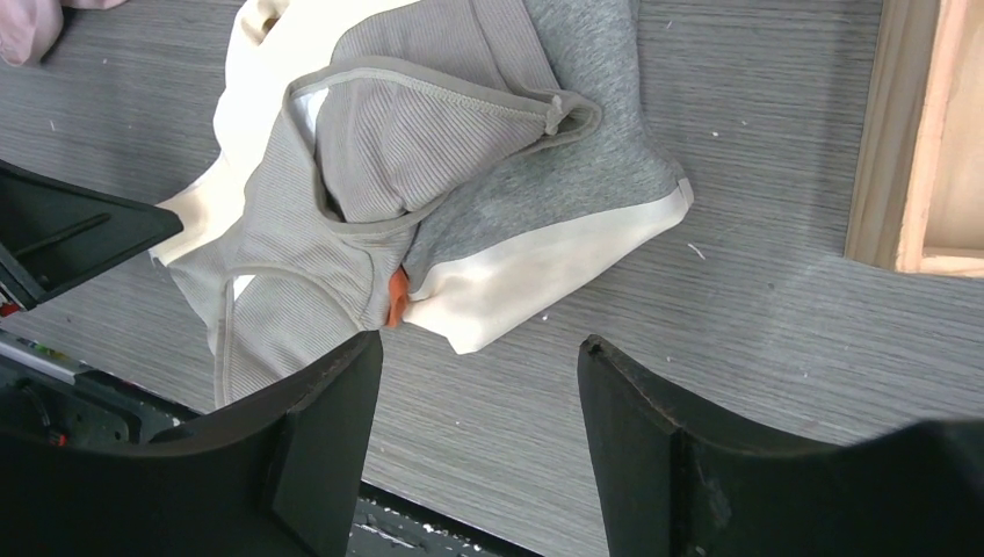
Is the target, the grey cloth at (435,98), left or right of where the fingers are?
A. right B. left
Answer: B
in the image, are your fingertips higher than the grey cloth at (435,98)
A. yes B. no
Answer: B
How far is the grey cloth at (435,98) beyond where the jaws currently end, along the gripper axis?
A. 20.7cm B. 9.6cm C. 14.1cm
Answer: B
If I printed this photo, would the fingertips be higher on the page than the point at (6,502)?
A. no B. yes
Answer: B
